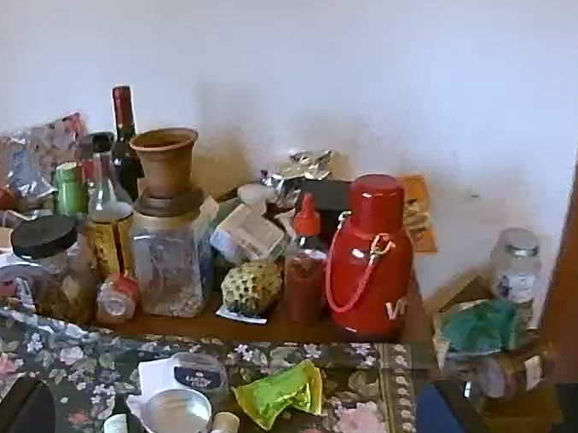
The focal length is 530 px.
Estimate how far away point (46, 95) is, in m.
0.908
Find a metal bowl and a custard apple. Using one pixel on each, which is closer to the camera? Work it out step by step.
Metal bowl: at (177, 415), depth ≈ 51.5 cm
Custard apple: at (253, 288), depth ≈ 67.7 cm
Compare the depths: 51.5 < 67.7
Closer: metal bowl
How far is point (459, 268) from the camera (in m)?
0.958
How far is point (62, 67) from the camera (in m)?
0.877
